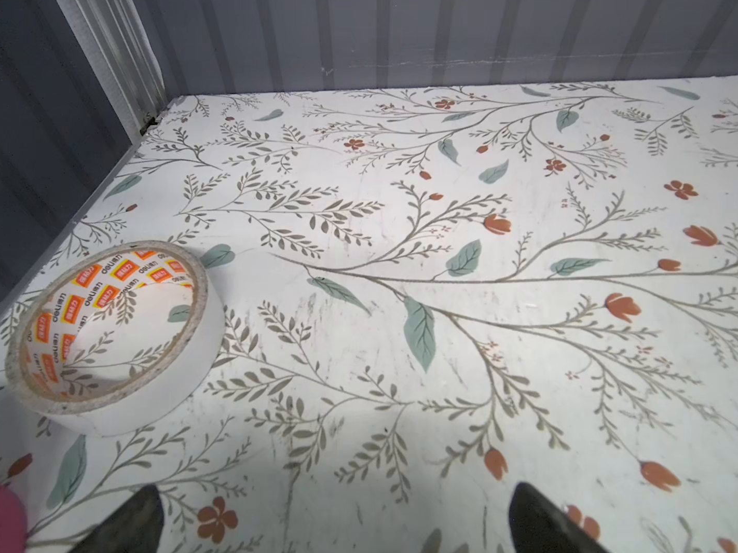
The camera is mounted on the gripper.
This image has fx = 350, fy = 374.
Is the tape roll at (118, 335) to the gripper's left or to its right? left
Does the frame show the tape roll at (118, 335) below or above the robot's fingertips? above
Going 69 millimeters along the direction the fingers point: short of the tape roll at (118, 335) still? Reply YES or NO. YES
